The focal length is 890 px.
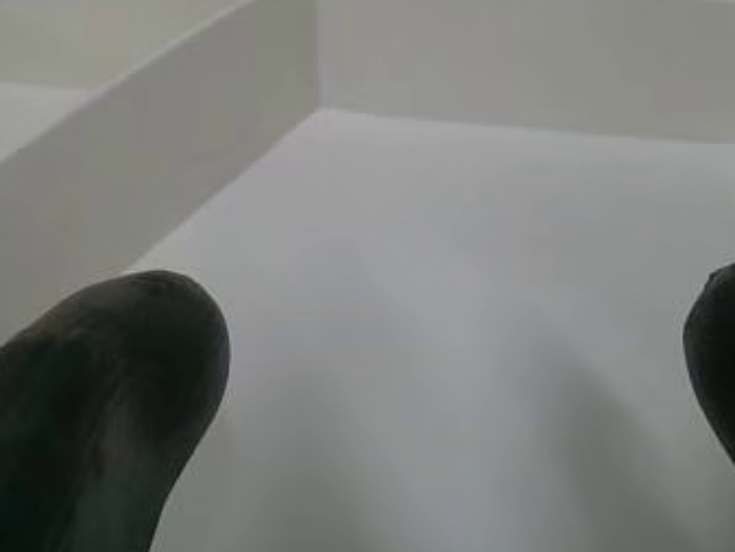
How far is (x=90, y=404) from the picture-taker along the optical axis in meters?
0.07

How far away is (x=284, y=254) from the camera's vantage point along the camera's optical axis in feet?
0.55

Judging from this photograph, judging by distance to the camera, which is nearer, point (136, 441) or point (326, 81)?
point (136, 441)

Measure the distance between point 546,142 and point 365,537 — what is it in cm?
9.2

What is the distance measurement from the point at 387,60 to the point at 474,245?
45 mm

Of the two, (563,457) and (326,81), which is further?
(326,81)

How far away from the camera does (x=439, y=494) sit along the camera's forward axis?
0.13m

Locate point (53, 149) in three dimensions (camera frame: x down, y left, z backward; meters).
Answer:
(-0.019, 0.048, -0.136)

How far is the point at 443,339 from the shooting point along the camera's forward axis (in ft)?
0.50

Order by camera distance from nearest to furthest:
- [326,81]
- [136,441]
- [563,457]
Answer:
[136,441], [563,457], [326,81]

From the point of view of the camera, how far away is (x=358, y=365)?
0.489 feet

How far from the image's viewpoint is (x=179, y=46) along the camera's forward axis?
15.1 cm

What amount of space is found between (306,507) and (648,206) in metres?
0.09

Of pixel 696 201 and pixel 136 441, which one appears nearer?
pixel 136 441

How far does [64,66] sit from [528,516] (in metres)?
0.12

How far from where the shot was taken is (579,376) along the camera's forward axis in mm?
148

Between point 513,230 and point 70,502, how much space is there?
4.55 inches

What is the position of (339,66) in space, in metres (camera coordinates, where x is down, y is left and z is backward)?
(-0.044, 0.006, -0.186)

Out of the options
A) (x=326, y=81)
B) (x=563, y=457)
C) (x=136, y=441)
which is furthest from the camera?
(x=326, y=81)

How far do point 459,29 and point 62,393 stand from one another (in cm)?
12.5

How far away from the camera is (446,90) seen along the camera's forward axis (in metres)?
0.18

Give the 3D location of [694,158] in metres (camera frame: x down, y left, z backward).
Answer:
(-0.024, -0.067, -0.179)

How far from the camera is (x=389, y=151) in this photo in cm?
18.5
